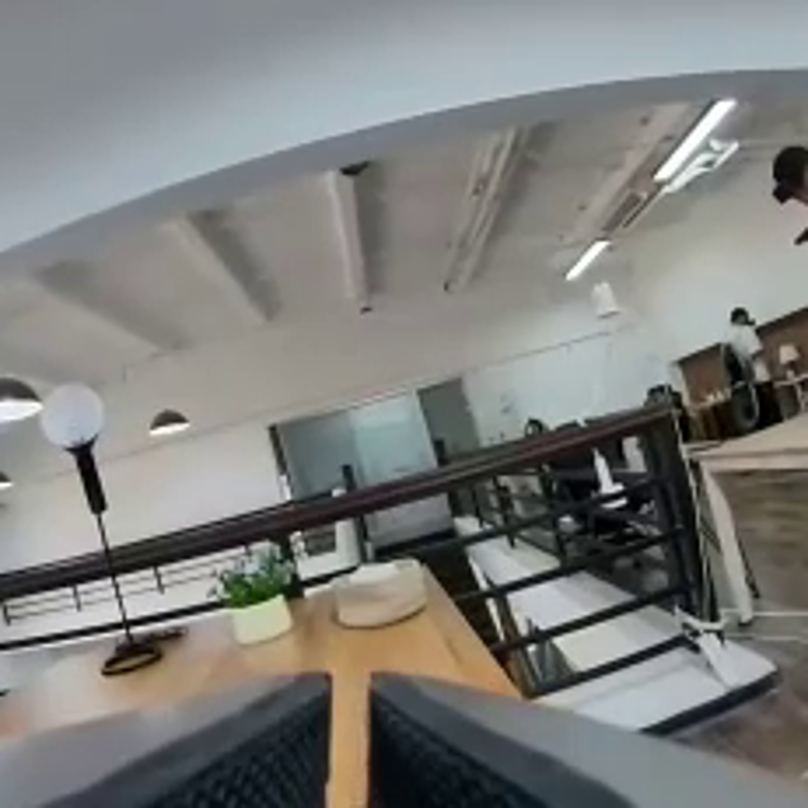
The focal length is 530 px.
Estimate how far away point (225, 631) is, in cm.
127.5
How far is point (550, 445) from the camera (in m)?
1.61
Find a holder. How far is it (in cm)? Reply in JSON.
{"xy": [379, 596], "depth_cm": 97.2}
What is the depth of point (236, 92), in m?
1.77
